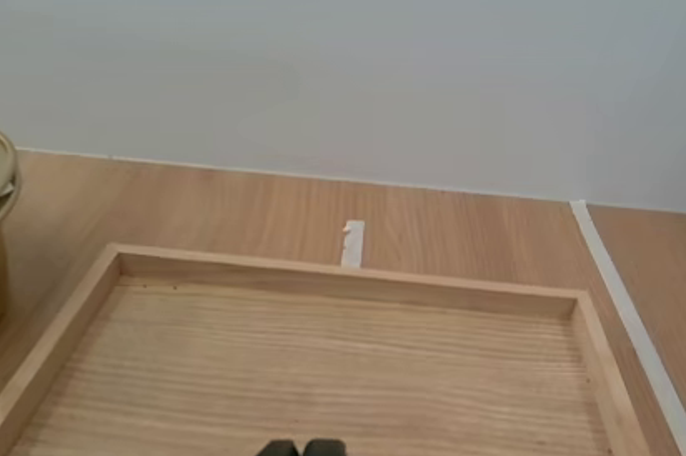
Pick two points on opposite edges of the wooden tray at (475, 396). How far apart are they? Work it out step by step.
Real span ~ 25.9 cm
Opposite edges: (7, 385), (647, 447)
Apparent span = sqrt((647 - 7)**2 + (447 - 385)**2) = 643 px
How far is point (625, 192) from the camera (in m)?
0.482
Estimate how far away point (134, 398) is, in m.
0.277
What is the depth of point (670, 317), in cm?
37.8
